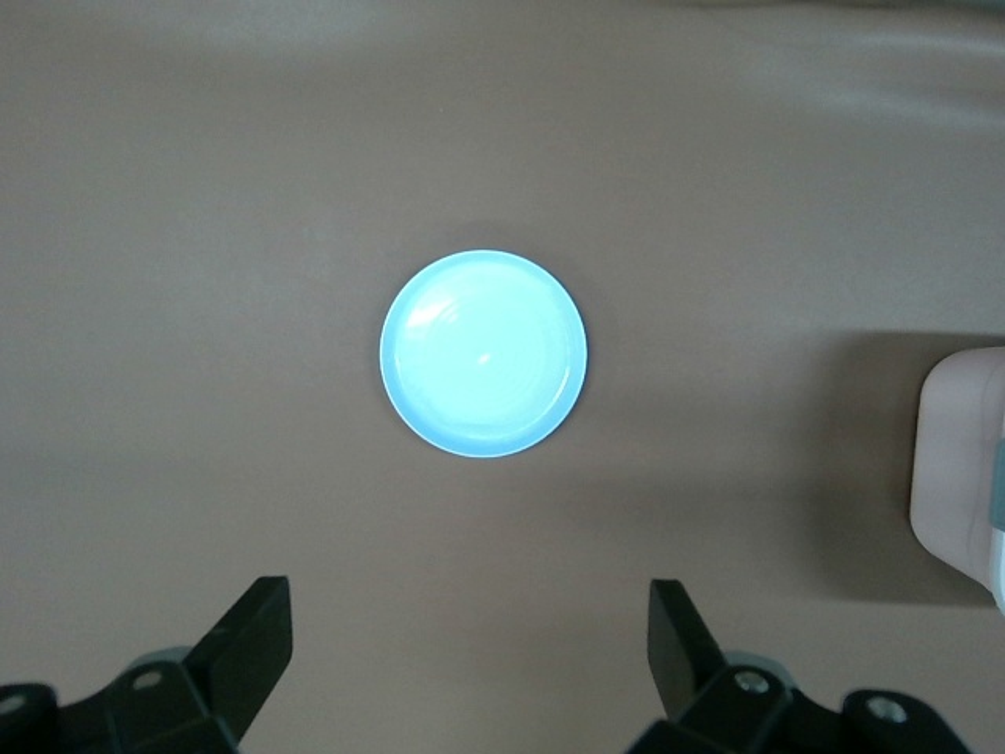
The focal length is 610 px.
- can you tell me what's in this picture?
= a shiny light blue plate sits on a plain grey-brown surface between two black gripper fingers, with part of a white rounded object at the right edge.
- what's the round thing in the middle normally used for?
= serving or holding food
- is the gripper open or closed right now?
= open
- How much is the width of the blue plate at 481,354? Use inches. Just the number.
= 7.4
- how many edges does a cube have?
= twelve edges
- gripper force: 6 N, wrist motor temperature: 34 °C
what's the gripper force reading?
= 6 newtons
